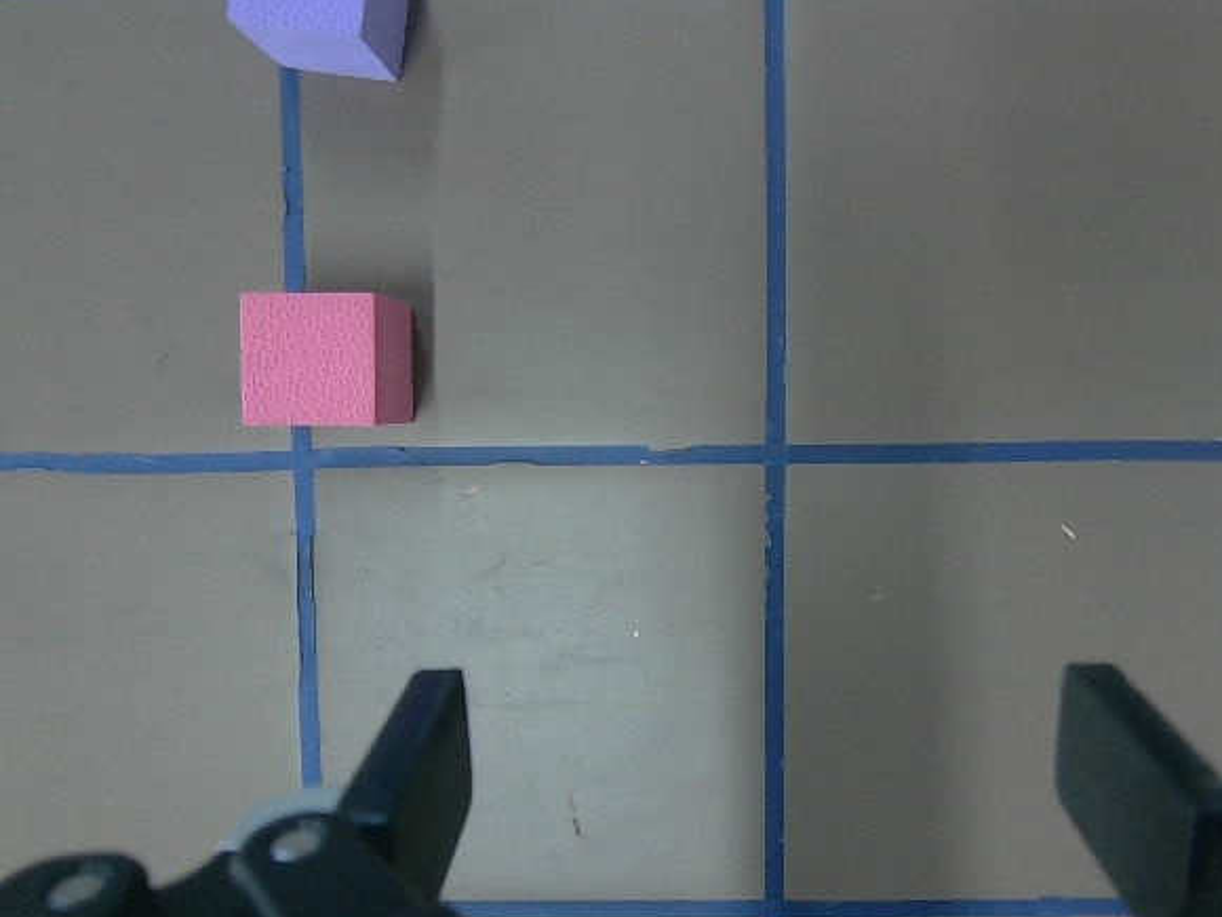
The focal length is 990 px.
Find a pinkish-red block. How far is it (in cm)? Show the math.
Pixel: (323, 359)
Opposite edges: (241, 359), (414, 359)
Span in pixels = 414 - 241 = 173 px
Physical span: about 7.8 cm
Depth = focal length * physical span / span in pixels = 990 * 7.8 / 173 = 44.6 cm
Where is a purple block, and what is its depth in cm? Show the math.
Pixel: (319, 9)
Opposite edges: (228, 13), (409, 13)
Span in pixels = 409 - 228 = 181 px
Physical span: about 8.4 cm
Depth = focal length * physical span / span in pixels = 990 * 8.4 / 181 = 45.9 cm
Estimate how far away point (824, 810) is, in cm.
51.1
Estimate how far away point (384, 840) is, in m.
0.109
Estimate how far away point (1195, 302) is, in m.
0.488
